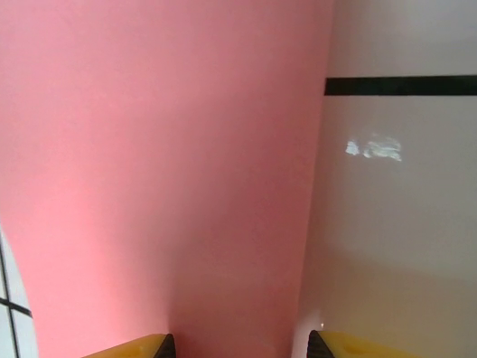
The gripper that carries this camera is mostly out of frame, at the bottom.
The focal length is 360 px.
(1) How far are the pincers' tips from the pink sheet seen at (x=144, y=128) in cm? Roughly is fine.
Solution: About 7 centimeters.
